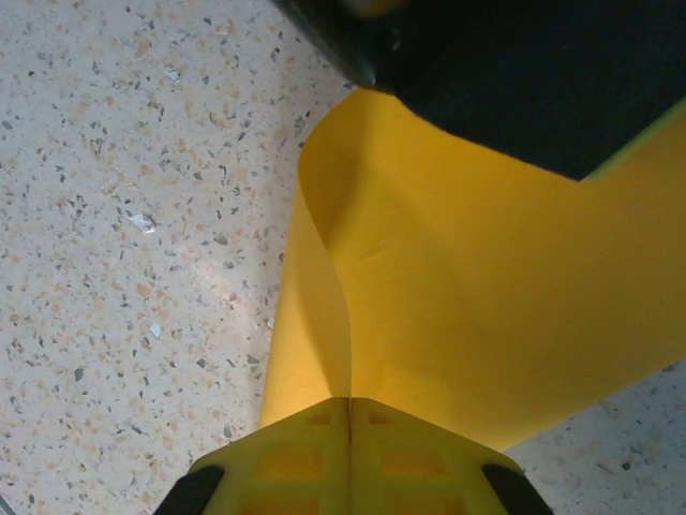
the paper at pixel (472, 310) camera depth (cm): 11.3
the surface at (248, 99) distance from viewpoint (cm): 12.2
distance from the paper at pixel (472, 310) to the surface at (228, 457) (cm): 7.3
